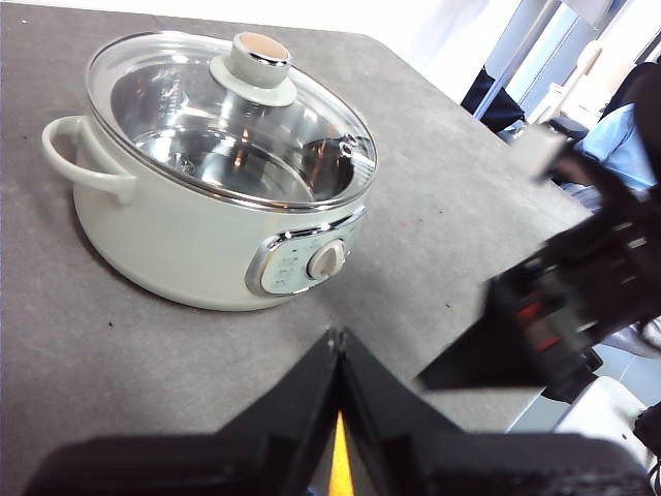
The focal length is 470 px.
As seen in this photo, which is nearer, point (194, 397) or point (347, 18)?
point (194, 397)

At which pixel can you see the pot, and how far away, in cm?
(186, 233), 32.8 cm

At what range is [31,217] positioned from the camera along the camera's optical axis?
1.324 feet

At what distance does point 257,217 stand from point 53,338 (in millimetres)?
174

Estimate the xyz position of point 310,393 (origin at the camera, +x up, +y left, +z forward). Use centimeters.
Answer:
(-2.8, 0.5, 9.2)

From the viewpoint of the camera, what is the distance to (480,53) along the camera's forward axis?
5.190ft

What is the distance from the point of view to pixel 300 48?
3.001 ft

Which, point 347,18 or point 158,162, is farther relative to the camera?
point 347,18

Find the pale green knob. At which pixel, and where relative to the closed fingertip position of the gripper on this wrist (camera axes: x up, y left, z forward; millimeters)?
(257, 65), offset (164, 60, 223)

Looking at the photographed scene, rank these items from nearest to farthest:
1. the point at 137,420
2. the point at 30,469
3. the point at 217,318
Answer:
the point at 30,469
the point at 137,420
the point at 217,318

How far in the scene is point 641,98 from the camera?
0.822ft

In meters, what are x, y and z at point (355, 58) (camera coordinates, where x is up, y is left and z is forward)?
(0.402, -0.037, 0.994)

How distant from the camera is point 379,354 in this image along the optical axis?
17.74 inches

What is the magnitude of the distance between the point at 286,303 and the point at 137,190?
184 mm

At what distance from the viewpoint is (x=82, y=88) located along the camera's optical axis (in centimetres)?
55.3

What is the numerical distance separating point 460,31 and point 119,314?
1351 millimetres

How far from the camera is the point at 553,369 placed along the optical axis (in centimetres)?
24.7

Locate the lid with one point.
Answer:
(231, 119)

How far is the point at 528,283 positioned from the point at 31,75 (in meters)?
0.570

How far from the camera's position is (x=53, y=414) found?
1.004 ft
